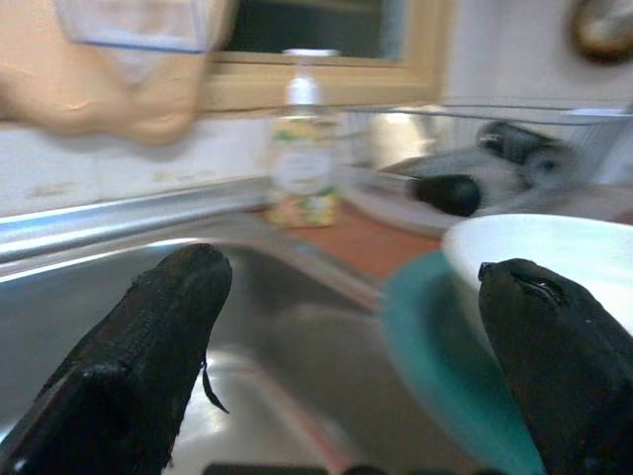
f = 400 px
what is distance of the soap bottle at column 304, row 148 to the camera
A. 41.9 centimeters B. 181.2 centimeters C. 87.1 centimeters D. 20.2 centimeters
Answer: A
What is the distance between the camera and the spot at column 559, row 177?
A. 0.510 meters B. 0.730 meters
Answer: A
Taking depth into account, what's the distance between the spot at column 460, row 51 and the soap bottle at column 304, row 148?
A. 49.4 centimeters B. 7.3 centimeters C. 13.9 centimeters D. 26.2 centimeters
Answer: A
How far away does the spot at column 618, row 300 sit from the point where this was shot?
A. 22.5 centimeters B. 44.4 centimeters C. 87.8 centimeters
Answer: A
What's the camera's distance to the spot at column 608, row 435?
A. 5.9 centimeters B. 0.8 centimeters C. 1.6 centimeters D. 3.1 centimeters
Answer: A
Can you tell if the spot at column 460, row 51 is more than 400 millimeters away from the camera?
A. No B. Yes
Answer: B
